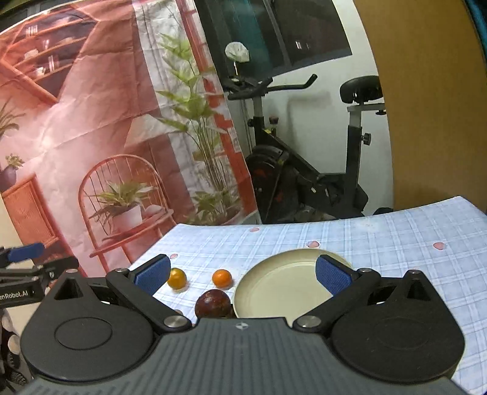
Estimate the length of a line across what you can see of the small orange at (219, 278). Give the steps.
Real size ≈ 3.7 cm
Opposite edges: (211, 278), (232, 278)
Size in the image = 232 - 211 = 21 px
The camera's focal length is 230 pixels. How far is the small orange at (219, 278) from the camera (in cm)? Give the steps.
Distance from the camera = focal length · real size / size in the image = 230 · 3.7 / 21 = 40.5 cm
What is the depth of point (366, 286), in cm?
7.1
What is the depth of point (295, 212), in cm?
133.8
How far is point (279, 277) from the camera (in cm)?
38.0
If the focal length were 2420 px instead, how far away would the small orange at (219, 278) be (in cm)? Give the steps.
Distance from the camera = focal length · real size / size in the image = 2420 · 3.7 / 21 = 426.4 cm
